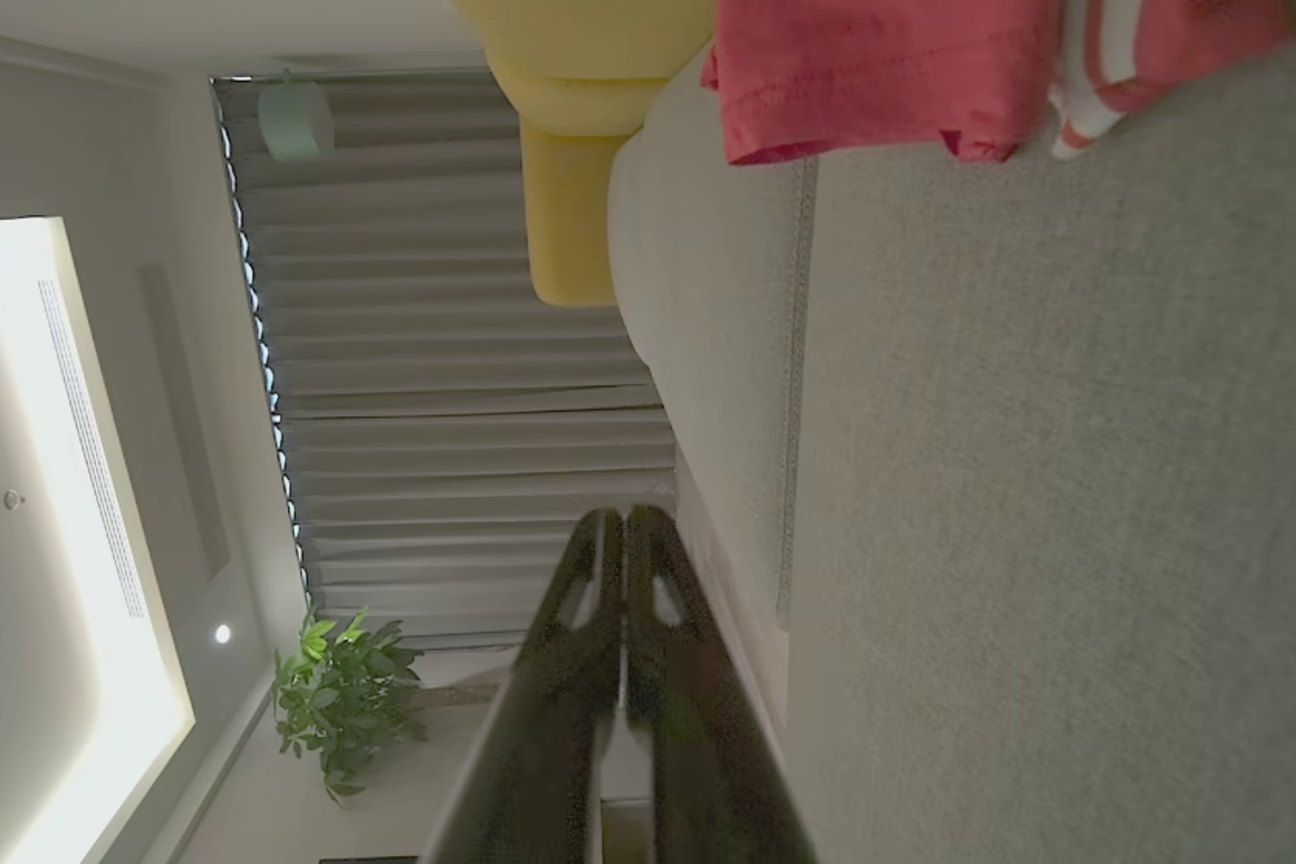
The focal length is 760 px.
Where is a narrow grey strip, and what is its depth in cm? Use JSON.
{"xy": [48, 287], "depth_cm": 269.9}
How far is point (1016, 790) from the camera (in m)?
0.19
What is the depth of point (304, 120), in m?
2.85
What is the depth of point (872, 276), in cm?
27.4
